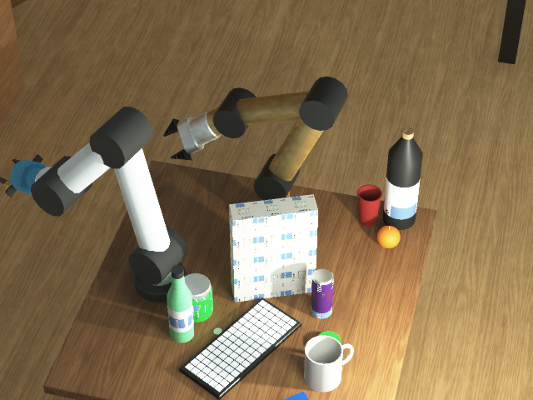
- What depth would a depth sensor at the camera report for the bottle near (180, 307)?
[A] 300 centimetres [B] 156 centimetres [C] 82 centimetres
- [A] 300 centimetres
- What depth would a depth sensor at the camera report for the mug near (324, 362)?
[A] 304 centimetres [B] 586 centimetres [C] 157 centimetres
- [A] 304 centimetres
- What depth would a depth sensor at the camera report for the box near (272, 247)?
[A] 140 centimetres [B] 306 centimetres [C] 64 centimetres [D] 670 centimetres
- [B] 306 centimetres
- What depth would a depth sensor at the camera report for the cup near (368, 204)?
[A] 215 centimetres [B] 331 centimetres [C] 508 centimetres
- [B] 331 centimetres
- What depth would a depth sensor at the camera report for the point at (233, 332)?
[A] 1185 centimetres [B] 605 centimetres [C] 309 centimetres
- [C] 309 centimetres
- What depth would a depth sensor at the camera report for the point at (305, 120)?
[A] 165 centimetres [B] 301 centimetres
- [B] 301 centimetres
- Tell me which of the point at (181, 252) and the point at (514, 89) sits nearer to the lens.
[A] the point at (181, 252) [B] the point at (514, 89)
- [A] the point at (181, 252)
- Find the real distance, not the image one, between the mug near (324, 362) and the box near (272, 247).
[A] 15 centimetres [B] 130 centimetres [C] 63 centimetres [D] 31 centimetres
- [D] 31 centimetres
